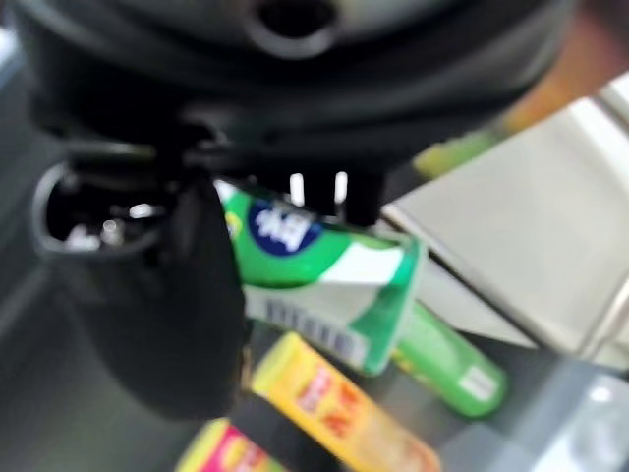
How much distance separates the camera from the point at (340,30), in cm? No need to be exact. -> 4cm
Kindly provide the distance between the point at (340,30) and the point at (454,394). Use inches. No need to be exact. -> 12in
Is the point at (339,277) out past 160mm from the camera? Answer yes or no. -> no
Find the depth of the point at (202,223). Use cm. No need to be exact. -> 7cm
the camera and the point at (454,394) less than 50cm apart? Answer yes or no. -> yes
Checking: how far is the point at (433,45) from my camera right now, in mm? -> 44mm
